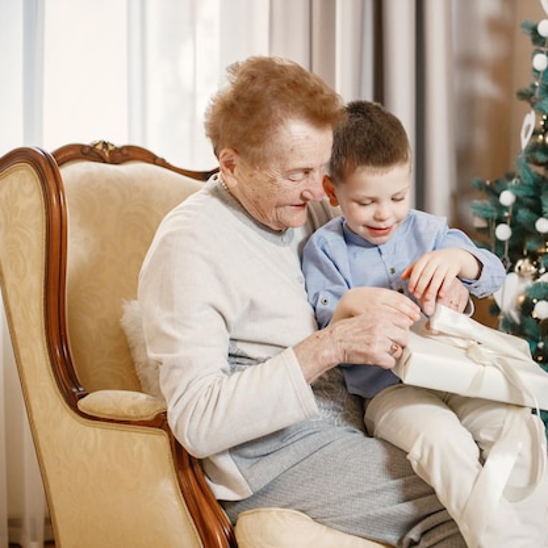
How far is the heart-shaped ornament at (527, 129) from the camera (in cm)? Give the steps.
Edges: (532, 109), (522, 149)
True span ~ 12.4 cm
Apparent span = sqrt((532 - 522)**2 + (149 - 109)**2) = 41 px
Focal length ~ 920 px
Distance = focal length * true span / apparent span = 920 * 12.4 / 41 = 278.2 cm
